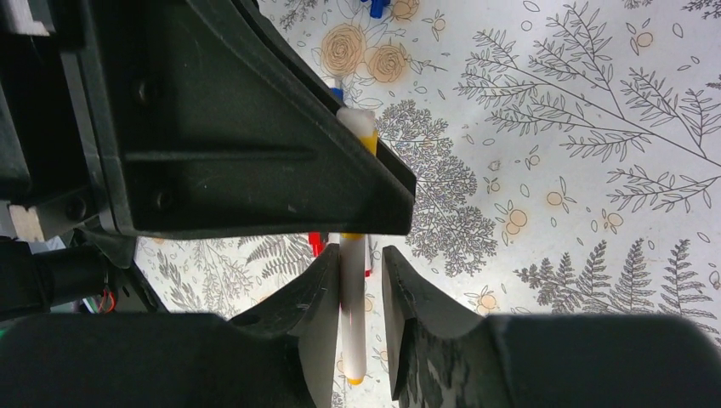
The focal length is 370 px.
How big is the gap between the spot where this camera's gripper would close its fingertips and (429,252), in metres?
0.12

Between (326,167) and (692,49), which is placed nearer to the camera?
(326,167)

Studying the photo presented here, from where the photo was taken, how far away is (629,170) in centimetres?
20.6

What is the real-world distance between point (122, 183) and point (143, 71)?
29 millimetres

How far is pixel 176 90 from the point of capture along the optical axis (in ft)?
0.32

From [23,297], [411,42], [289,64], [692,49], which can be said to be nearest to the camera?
[289,64]

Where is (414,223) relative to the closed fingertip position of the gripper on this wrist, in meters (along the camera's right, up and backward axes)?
(0.037, 0.008, -0.118)

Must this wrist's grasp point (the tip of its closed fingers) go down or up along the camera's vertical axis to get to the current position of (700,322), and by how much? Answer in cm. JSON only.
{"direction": "down", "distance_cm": 4.4}

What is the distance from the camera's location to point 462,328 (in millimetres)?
67

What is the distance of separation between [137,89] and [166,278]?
36.6 cm

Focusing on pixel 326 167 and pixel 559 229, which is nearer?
pixel 326 167

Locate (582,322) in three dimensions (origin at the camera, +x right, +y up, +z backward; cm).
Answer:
(2.1, -1.1, -3.4)

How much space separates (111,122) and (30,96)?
1.7 cm

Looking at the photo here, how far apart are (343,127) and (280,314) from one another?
5.4 centimetres

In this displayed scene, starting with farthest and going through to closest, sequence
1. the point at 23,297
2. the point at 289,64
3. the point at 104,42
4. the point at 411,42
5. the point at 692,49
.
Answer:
the point at 23,297 > the point at 411,42 > the point at 692,49 > the point at 289,64 > the point at 104,42

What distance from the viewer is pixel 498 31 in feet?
0.76

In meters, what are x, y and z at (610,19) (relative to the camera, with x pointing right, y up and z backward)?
(0.138, 0.107, -0.204)

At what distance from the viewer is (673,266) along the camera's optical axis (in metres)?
0.20

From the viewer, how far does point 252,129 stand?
0.10 meters

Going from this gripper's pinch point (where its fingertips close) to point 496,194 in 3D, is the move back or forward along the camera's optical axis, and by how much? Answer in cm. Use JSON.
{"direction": "forward", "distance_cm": 9.0}

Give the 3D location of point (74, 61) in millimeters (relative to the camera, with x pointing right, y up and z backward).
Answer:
(-66, 34, -83)

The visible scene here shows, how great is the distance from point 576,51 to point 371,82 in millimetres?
134

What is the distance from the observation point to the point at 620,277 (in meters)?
0.21

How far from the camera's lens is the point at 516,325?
34 millimetres

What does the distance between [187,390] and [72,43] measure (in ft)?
0.29

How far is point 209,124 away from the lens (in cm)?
10.1

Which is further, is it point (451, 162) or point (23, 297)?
point (23, 297)
